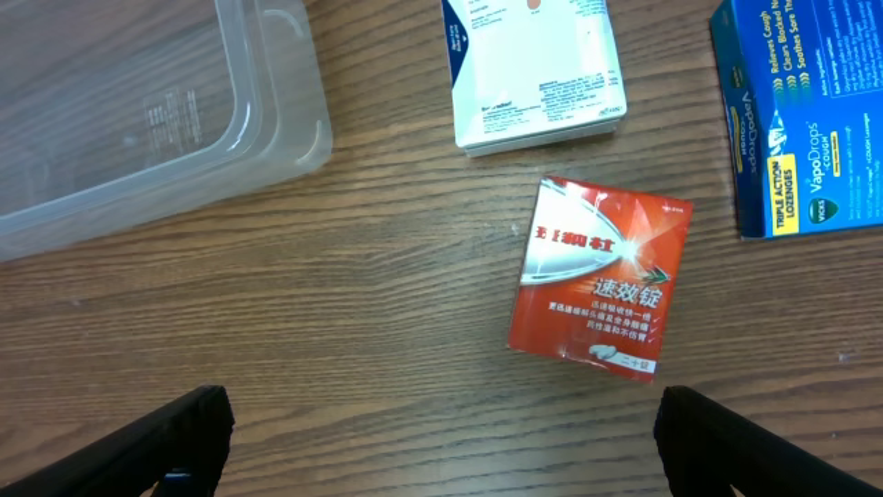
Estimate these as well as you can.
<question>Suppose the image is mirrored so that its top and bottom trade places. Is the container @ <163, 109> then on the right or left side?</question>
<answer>left</answer>
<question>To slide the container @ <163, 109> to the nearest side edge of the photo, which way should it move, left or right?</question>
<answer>left</answer>
